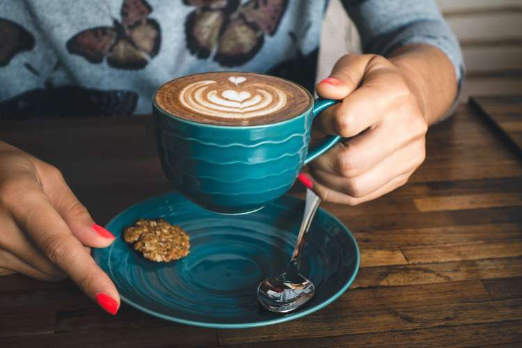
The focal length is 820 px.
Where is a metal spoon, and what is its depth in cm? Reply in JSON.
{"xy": [291, 280], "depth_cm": 50.7}
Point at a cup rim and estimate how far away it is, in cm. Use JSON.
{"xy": [232, 127], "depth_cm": 45.7}
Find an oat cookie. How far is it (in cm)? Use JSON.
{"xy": [158, 240], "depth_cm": 53.3}
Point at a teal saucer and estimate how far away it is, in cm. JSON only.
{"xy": [229, 262], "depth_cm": 53.1}
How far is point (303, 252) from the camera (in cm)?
54.2
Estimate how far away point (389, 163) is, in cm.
58.3
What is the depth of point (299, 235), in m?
0.55
